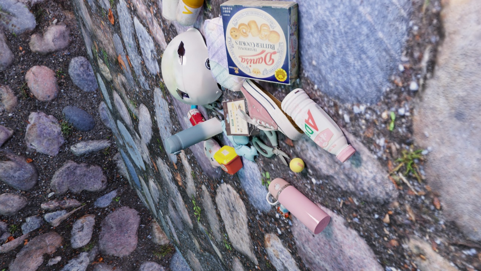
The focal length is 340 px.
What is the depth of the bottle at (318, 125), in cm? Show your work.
Edge pixels: (287, 95), (349, 157)
Physical span ~ 20.3 cm
Apparent span = sqrt((349 - 287)**2 + (157 - 95)**2) = 88 px
Distance = focal length * physical span / apparent span = 340 * 20.3 / 88 = 78.4 cm
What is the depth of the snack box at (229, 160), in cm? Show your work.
Edge pixels: (220, 148), (237, 171)
Physical span ~ 10.6 cm
Apparent span = sqrt((237 - 220)**2 + (171 - 148)**2) = 29 px
Distance = focal length * physical span / apparent span = 340 * 10.6 / 29 = 124.3 cm
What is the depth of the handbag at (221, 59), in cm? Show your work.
Edge pixels: (206, 19), (234, 91)
Physical span ~ 21.5 cm
Apparent span = sqrt((234 - 206)**2 + (91 - 19)**2) = 77 px
Distance = focal length * physical span / apparent span = 340 * 21.5 / 77 = 94.9 cm
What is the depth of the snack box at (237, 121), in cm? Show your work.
Edge pixels: (238, 98), (243, 136)
Physical span ~ 11.5 cm
Apparent span = sqrt((243 - 238)**2 + (136 - 98)**2) = 38 px
Distance = focal length * physical span / apparent span = 340 * 11.5 / 38 = 102.9 cm
